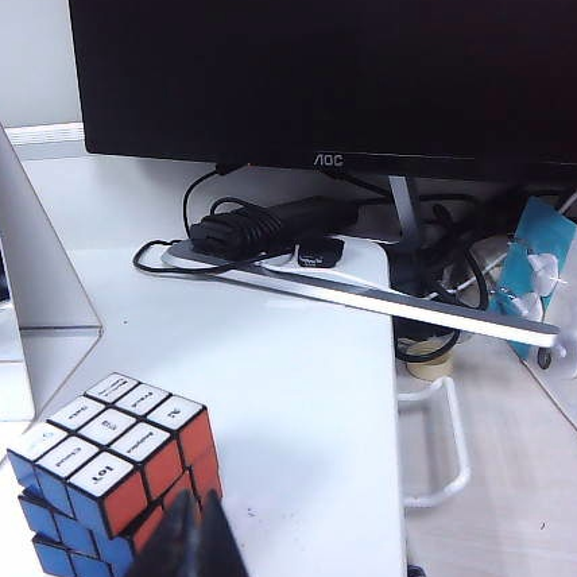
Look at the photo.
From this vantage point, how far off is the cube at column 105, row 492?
around 21.0 centimetres
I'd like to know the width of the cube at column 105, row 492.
around 2.8 centimetres
